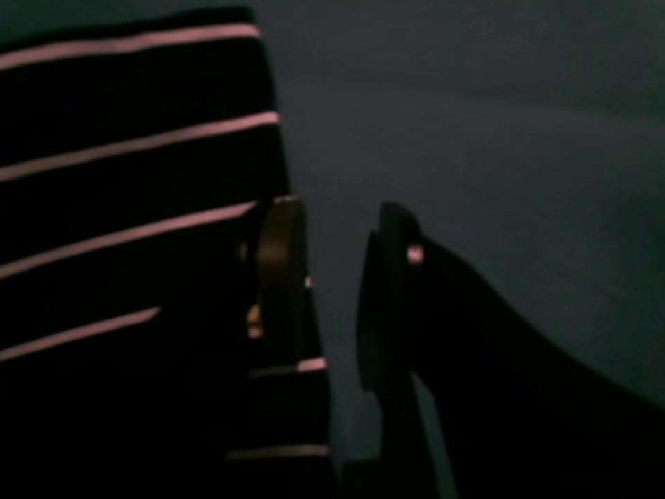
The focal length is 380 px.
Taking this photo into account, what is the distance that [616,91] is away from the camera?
12.1 cm

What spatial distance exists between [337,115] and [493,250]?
0.067 metres

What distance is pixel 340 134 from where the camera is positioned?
12.2 cm

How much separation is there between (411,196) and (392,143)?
1.8 centimetres

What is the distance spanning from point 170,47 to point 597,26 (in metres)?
0.137

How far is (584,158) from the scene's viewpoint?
12.2 centimetres

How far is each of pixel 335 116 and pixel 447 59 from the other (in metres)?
0.040

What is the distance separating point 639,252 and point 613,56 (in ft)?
0.212

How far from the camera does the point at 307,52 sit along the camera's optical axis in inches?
4.76

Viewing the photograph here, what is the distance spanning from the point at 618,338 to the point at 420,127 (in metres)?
0.097

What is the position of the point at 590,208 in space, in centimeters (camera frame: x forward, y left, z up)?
(12.3, -8.5, 1.4)

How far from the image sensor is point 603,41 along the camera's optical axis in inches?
4.72

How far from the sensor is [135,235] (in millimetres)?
115

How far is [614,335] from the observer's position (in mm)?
125

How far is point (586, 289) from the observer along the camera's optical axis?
124mm

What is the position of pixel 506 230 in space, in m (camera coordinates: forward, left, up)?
(0.124, -0.057, 0.006)

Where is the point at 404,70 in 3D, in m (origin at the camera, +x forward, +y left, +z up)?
(0.121, -0.023, 0.057)

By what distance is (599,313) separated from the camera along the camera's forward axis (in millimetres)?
125
